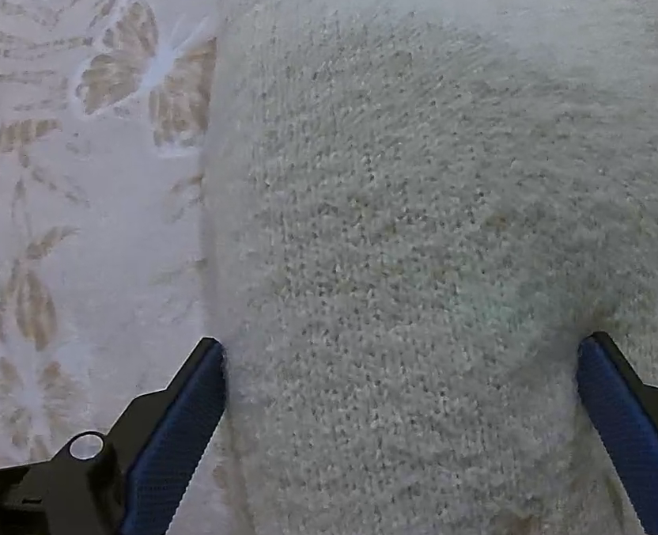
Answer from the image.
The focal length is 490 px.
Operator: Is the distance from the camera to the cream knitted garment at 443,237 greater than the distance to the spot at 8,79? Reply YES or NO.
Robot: NO
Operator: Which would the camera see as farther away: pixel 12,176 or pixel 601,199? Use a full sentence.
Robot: When pixel 12,176 and pixel 601,199 are compared by camera distance, the farther is pixel 12,176.
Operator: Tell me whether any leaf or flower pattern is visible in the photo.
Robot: Yes, on the left.
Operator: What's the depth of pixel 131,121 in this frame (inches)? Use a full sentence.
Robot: Along the camera's viewing axis, pixel 131,121 is 7.9 in out.
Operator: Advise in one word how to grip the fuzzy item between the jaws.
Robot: Gently
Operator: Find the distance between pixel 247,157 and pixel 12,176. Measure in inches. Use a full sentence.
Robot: A string stretched from pixel 247,157 to pixel 12,176 would measure 6.5 in.
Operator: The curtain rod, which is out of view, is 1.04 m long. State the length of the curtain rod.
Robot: The curtain rod is 1.04 m long.
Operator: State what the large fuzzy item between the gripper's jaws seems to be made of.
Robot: It seems to be made of soft knitted yarn.
